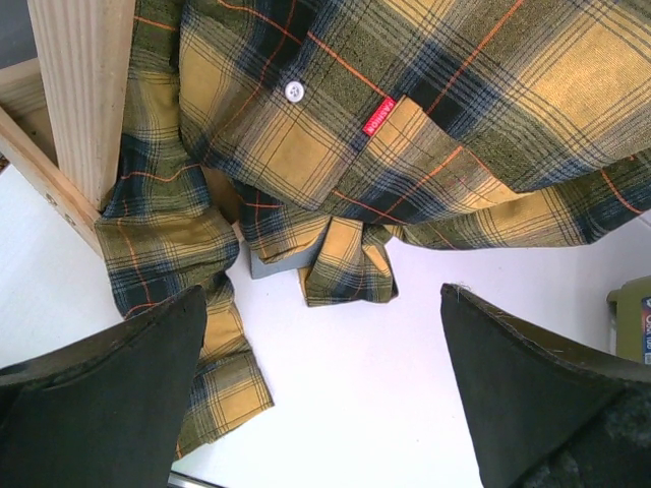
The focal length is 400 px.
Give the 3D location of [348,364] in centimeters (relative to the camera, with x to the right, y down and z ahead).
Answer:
(2.2, 13.4, 44.3)

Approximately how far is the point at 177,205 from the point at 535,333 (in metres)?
0.331

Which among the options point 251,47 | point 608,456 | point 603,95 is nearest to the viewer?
point 608,456

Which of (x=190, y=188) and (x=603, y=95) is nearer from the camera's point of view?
(x=603, y=95)

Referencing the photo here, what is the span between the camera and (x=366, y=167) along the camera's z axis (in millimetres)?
251

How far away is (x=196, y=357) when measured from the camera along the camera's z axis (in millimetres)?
138

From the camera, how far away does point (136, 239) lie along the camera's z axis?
321 mm

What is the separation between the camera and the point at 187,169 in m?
0.353

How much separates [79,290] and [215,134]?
193 mm

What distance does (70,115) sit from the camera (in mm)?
219

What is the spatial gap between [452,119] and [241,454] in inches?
13.39

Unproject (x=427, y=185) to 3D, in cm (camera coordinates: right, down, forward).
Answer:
(6.3, -3.7, 25.0)

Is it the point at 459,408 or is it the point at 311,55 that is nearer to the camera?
the point at 311,55

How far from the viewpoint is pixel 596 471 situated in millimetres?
67

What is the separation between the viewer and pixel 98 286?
0.355m

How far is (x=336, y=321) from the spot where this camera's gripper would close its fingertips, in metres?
0.311

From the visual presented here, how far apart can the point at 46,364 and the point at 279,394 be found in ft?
1.139

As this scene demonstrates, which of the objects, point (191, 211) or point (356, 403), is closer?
point (191, 211)

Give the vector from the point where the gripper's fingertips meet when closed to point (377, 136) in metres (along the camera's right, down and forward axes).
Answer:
(0.032, -0.084, 0.089)

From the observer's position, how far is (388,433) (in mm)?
439

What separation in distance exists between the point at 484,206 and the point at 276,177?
0.139 meters

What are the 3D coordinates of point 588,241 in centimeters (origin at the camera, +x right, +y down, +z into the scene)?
(17.1, -0.2, 25.8)

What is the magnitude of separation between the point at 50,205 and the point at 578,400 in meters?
0.416

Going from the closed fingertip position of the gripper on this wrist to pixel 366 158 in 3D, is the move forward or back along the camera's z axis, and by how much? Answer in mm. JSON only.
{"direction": "forward", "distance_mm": 98}

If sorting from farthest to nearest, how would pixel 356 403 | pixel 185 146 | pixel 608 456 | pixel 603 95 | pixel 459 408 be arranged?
pixel 459 408, pixel 356 403, pixel 185 146, pixel 603 95, pixel 608 456

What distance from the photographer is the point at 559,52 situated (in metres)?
0.188

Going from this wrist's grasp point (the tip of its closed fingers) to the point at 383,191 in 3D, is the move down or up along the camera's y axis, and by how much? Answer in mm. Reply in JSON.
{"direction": "up", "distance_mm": 54}
